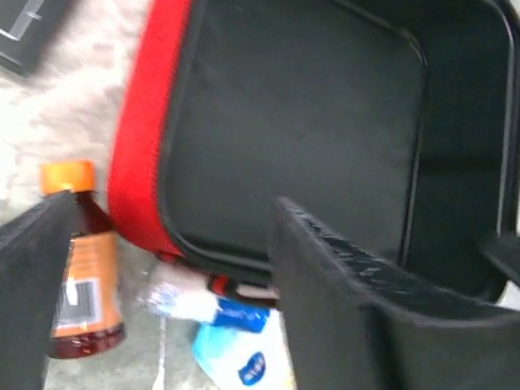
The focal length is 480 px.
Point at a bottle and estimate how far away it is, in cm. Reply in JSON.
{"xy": [89, 327], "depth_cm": 24.0}
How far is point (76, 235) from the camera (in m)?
0.24
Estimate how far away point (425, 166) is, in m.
0.39
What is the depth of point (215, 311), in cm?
28.8
